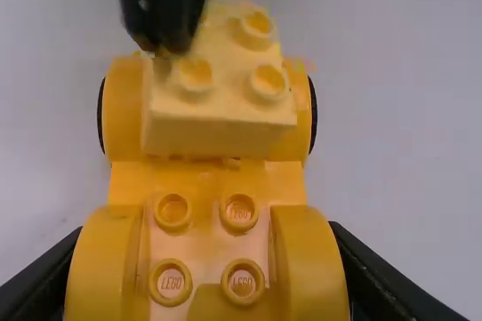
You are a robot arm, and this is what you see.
Along the gripper's forward direction, how far do the fingertips have left to the orange chassis?

0.7 cm

Determine whether the gripper is lined up with the orange chassis to a tolerance of 3.6 cm.
A) No
B) Yes

B

Measure how far the yellow block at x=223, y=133 is from the gripper's fingertips.
A) 2.2 cm
B) 3.5 cm

B

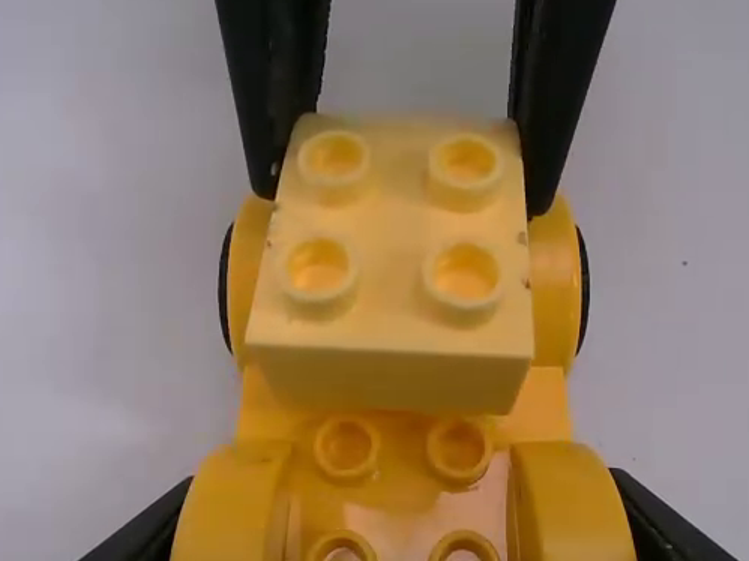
Measure how far the pale yellow block is from the gripper's fingertips.
A) 1.2 cm
B) 9.0 cm
C) 4.6 cm
D) 2.3 cm

C

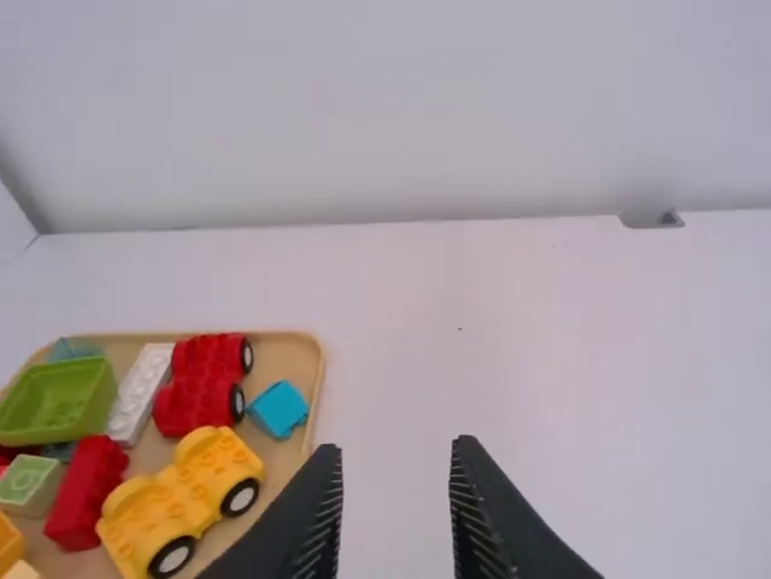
Measure how far the long red block at x=87, y=495 is from the gripper's fingertips.
A) 63.4 cm
B) 29.3 cm
C) 137.0 cm
D) 13.6 cm

B

